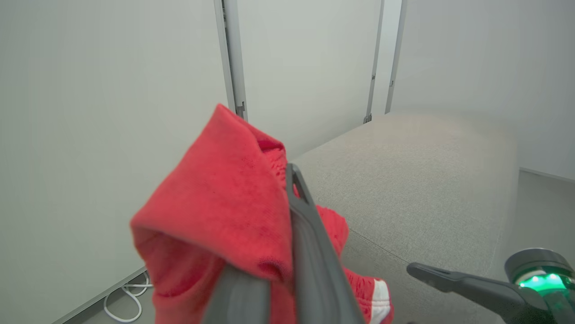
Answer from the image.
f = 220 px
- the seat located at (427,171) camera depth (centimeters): 56.9
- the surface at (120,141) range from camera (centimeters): 54.6
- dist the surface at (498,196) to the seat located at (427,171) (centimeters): 15.7
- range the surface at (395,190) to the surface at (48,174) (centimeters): 78.1
